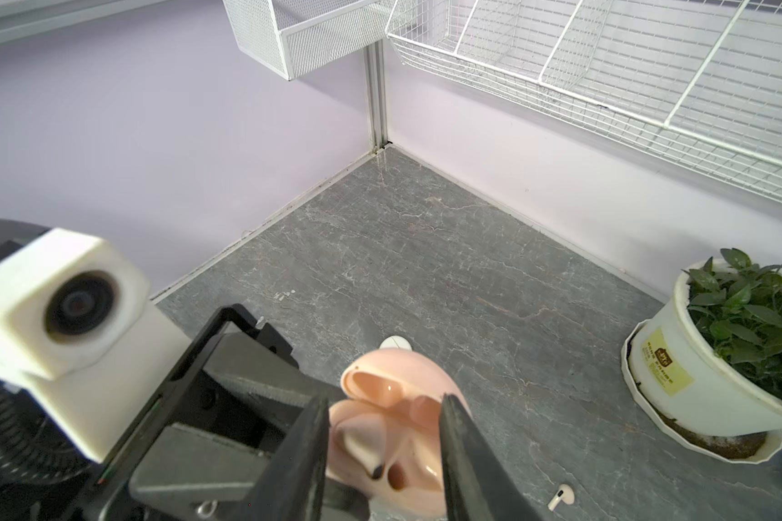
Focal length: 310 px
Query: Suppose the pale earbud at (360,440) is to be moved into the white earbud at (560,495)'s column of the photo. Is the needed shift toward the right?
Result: yes
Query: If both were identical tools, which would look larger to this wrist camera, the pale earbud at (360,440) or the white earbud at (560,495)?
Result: the pale earbud
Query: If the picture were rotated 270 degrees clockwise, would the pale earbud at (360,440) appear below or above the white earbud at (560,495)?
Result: below
